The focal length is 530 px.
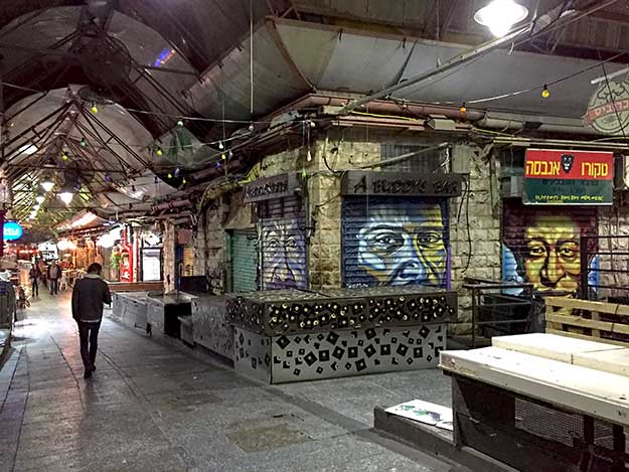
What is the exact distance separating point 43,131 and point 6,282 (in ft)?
17.7

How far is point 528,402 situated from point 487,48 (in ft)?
11.9

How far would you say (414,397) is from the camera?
6.64 metres

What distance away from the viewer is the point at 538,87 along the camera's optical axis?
417 inches

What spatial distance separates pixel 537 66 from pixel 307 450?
8923mm

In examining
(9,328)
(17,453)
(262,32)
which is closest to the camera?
(17,453)

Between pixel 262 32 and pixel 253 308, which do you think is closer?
pixel 253 308

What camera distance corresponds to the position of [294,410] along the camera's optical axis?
20.3ft

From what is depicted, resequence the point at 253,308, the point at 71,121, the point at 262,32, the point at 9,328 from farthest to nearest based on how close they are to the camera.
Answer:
the point at 71,121 → the point at 9,328 → the point at 262,32 → the point at 253,308

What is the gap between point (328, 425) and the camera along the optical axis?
5.64 m

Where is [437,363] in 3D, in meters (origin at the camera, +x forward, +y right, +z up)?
(8.25, 1.92, -2.00)

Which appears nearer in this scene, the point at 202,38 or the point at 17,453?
the point at 17,453

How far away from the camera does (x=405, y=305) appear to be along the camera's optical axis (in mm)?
7918

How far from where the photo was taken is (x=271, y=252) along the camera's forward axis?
11656 mm

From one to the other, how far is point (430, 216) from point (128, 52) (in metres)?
8.20

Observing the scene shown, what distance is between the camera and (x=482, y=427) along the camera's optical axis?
165 inches

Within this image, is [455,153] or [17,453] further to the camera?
[455,153]

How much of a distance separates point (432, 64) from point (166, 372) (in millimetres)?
7352

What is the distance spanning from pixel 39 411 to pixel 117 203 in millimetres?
17848

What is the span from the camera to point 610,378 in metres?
3.38

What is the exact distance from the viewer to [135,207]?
22219 millimetres

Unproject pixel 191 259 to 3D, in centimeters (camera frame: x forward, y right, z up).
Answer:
(1828, -426, -80)

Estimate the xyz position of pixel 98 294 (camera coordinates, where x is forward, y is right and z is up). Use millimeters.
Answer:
(8953, -3672, -991)
